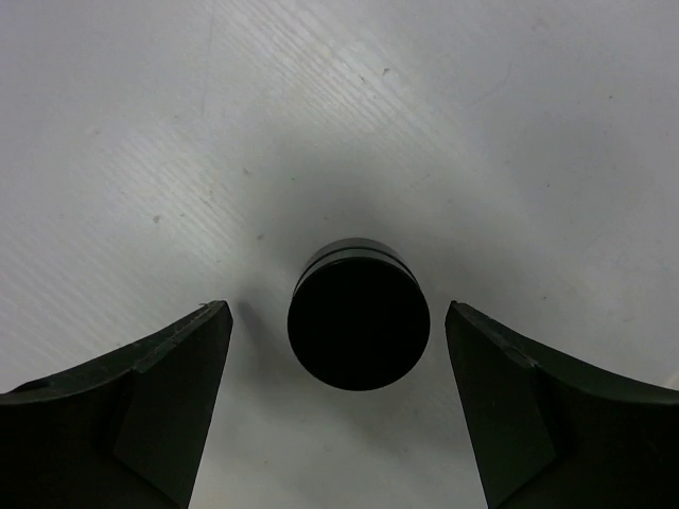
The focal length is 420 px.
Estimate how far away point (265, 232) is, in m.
0.16
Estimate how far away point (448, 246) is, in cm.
15.6
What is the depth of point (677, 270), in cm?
15.7
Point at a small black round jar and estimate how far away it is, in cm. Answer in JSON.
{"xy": [359, 312], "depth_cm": 13.3}
